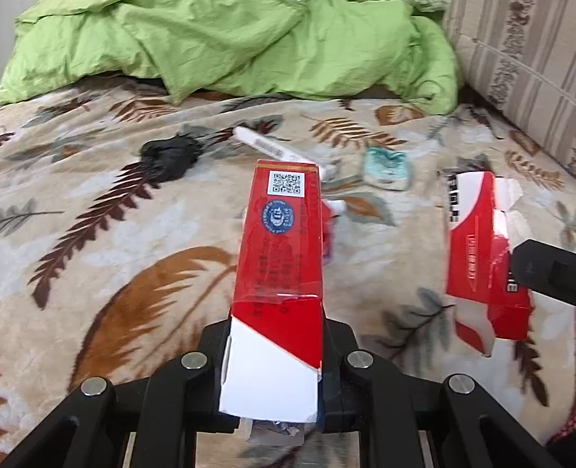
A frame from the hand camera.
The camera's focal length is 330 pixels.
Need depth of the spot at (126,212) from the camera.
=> ~286 millimeters
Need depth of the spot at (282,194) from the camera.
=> ~106 millimeters
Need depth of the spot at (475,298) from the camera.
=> ~127 millimeters
